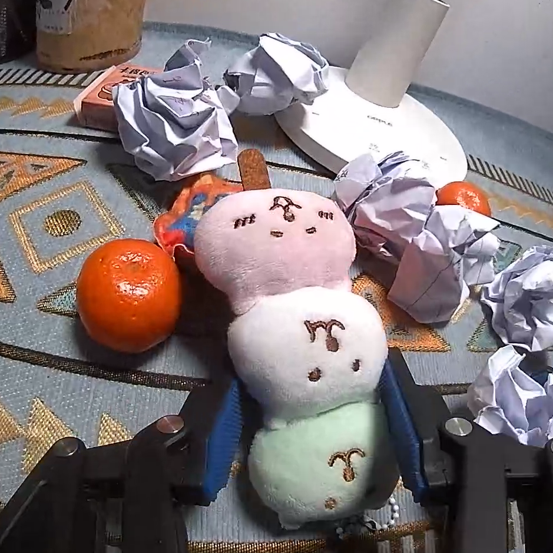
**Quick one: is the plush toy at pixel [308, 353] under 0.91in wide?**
no

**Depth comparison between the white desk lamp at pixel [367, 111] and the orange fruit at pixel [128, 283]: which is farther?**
That's the white desk lamp.

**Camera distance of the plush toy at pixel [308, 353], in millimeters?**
Approximately 95mm.

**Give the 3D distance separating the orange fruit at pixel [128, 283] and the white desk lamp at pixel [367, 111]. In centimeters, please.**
That's roughly 21.6cm.

